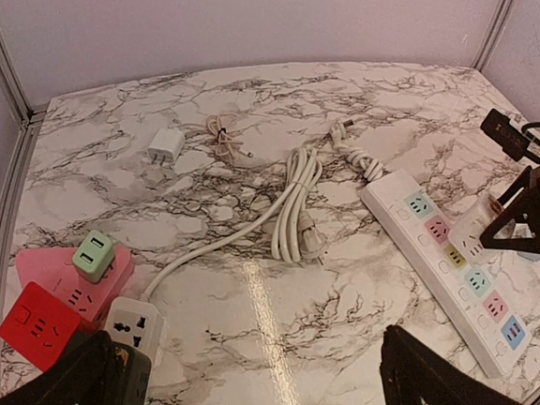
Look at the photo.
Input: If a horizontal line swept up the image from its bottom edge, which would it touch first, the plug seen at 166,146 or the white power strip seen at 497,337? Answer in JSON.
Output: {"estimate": "the white power strip"}
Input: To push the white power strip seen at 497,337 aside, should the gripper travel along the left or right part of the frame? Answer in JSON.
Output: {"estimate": "right"}
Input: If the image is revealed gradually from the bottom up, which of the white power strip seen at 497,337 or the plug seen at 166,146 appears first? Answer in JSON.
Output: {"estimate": "the white power strip"}
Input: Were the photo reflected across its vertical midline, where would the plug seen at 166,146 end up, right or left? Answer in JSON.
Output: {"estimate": "right"}
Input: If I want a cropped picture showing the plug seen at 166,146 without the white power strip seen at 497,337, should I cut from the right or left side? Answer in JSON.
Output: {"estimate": "right"}
